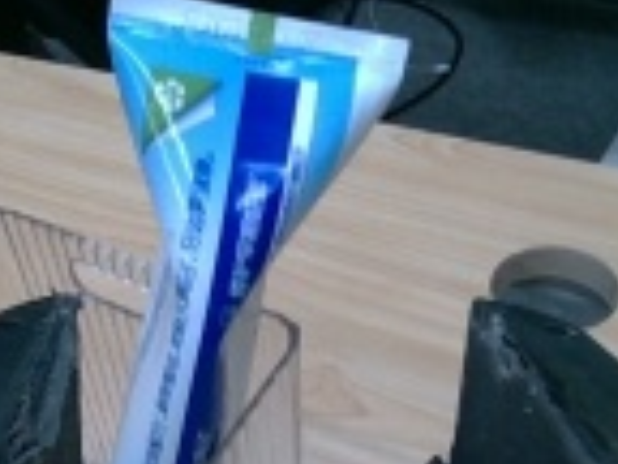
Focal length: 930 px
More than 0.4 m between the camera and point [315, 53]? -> no
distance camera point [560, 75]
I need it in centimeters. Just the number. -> 169
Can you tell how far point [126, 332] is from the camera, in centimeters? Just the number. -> 27
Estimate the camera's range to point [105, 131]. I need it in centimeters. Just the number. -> 51
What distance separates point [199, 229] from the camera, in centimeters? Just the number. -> 18
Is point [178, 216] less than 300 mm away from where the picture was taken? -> yes
